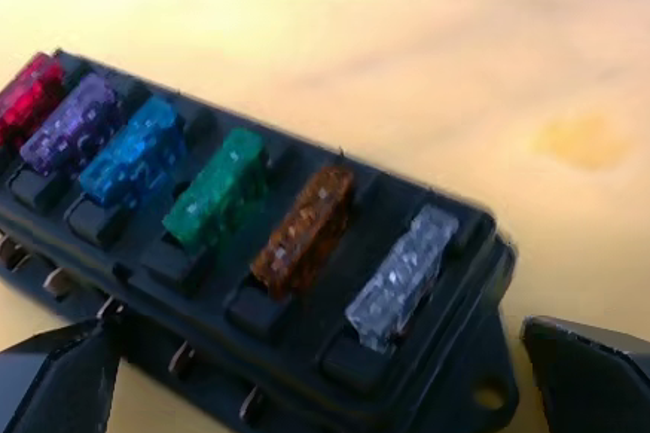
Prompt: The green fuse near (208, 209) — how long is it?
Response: It comes to about 0.8 inches.

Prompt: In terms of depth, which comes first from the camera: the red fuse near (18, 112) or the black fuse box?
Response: The black fuse box, it seems.

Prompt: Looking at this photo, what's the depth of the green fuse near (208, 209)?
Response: About 3.8 inches from the camera.

